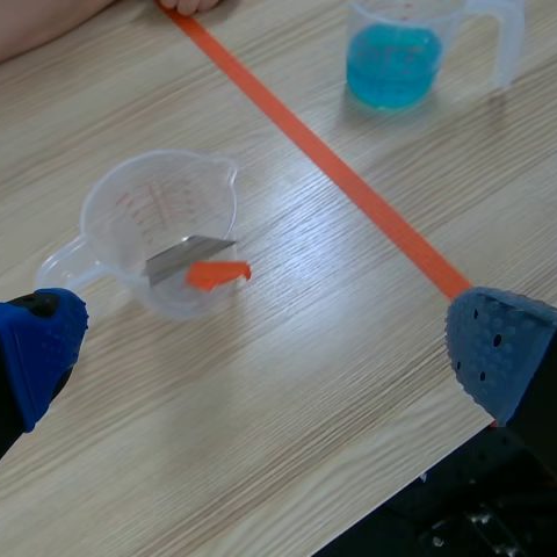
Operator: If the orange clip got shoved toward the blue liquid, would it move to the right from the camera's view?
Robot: yes
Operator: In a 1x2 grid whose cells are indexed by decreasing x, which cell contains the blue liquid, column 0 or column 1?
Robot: column 0
